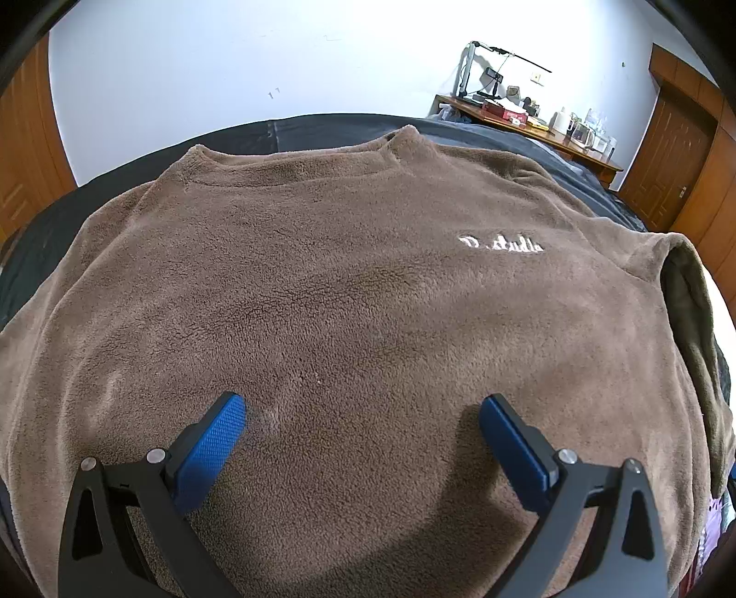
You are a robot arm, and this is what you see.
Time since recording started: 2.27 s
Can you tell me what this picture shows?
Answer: A brown fleece top with white stitched lettering lies spread out on a dark cover in front of a two-fingered gripper with blue pads, with a cluttered wooden desk and a door in the background.
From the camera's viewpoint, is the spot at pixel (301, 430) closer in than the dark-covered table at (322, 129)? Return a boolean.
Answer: true
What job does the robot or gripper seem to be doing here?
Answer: Handling or folding a garment
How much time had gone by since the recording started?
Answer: 2.27 s had gone by since the recording started.
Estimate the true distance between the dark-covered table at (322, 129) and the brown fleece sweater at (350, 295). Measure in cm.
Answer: 29.6 centimetres
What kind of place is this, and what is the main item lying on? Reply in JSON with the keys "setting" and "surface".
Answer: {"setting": "indoor room with white walls and wooden doors", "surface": "dark cover"}
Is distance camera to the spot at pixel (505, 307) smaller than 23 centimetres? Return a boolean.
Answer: true
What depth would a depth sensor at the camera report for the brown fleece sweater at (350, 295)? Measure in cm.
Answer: 13.4 centimetres
